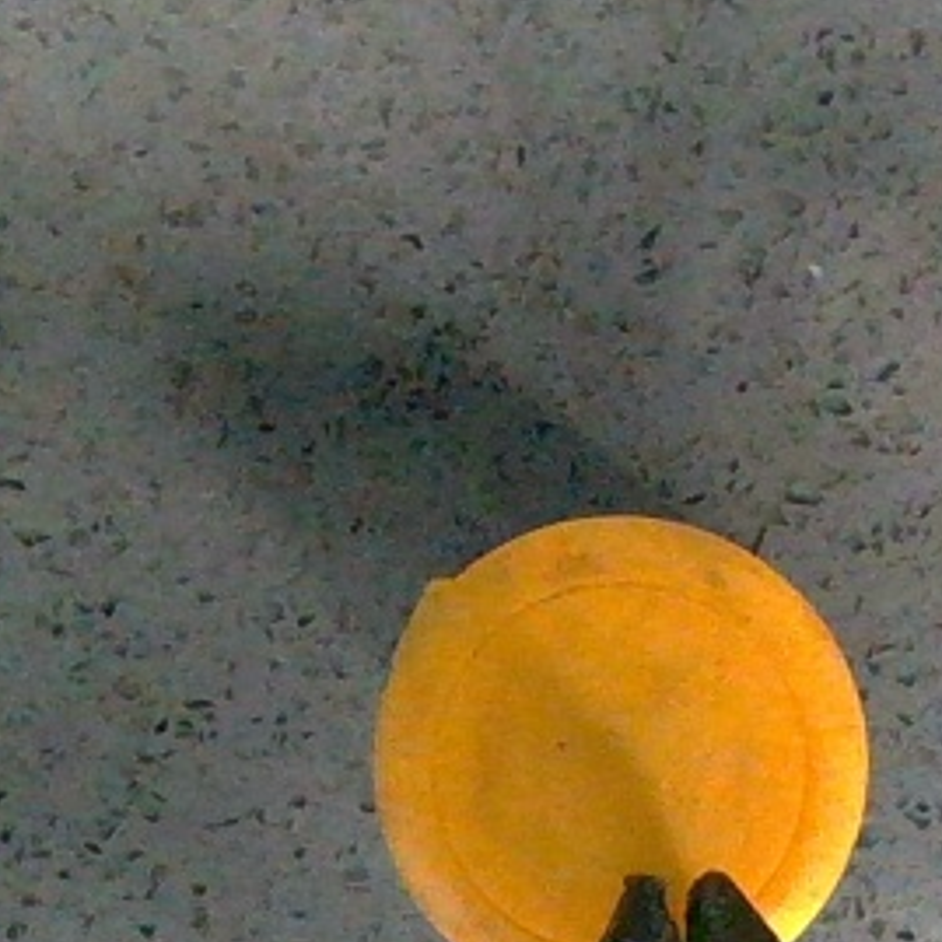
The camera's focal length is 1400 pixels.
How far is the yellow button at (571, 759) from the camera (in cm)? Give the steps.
Physical span ≈ 3.6 cm
Opposite edges: (378, 811), (852, 685)
Span in the image = √((852 - 378)² + (811 - 685)²) = 490 px
Depth = focal length · physical span / span in the image = 1400 · 3.6 / 490 = 10.3 cm
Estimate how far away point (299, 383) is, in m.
0.172
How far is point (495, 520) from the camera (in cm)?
17.1
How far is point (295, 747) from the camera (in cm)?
17.0
